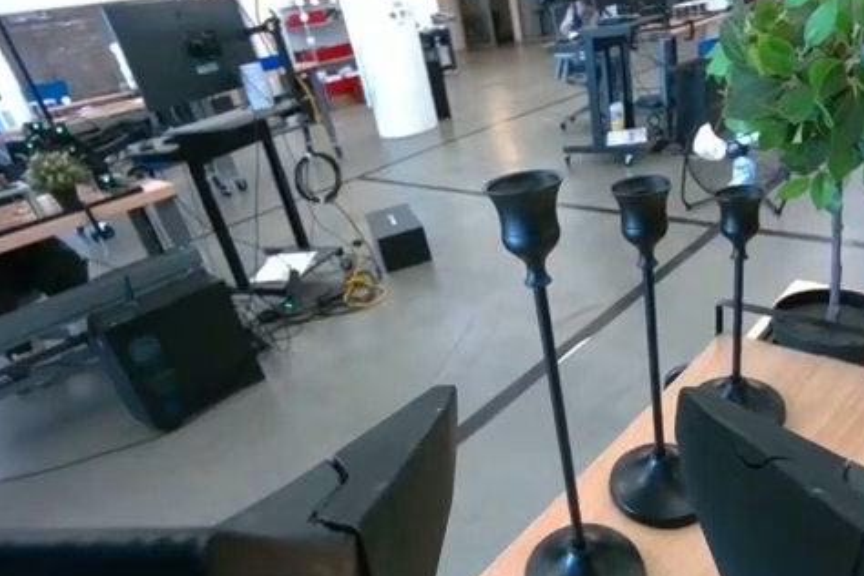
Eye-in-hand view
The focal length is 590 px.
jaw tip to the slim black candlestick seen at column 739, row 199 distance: 30 cm
